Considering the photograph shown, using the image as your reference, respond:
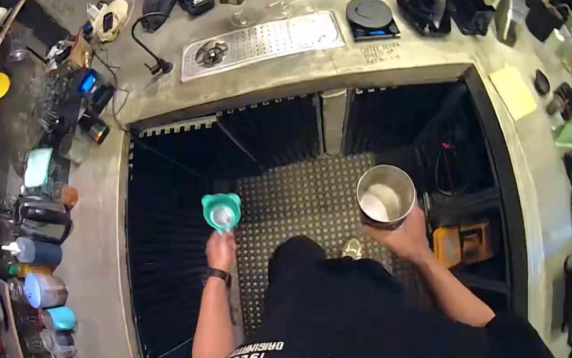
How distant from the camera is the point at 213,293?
0.528 meters

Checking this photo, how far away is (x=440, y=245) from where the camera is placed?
112.2 cm

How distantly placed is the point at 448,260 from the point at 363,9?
1095 mm

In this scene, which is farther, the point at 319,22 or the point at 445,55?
the point at 319,22

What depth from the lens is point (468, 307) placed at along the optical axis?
1.088 ft

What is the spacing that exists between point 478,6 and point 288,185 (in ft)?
4.202

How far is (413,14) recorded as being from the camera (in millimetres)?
681

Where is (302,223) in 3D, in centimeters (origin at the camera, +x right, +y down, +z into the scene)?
(8.7, 23.9, 147.6)

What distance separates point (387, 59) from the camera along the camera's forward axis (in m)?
0.691

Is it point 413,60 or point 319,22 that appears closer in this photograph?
point 413,60

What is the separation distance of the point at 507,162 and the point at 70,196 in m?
1.388

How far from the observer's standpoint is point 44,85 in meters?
0.810

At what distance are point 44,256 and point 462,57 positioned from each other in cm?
157.2

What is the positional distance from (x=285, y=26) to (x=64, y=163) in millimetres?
985

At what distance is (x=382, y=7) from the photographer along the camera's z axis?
68.8 centimetres

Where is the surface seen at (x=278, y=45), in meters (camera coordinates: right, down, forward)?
(-0.021, -0.400, 0.756)

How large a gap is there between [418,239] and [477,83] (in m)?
0.600

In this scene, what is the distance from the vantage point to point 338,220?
1.462 metres

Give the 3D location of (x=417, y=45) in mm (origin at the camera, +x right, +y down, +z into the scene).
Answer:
(402, -393, 687)

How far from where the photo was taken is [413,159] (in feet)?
4.642
